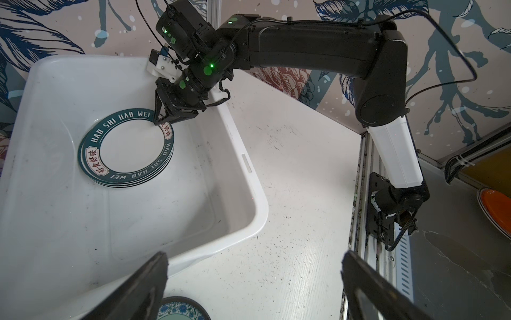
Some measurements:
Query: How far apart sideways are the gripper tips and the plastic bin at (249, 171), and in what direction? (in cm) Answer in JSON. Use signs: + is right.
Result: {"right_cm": -0.5}
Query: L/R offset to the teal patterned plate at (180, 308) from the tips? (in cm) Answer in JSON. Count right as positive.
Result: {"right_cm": -12.3}
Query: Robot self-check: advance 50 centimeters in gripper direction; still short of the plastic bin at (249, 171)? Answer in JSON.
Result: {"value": false}
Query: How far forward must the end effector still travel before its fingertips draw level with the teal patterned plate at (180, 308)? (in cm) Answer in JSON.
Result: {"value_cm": 10.3}
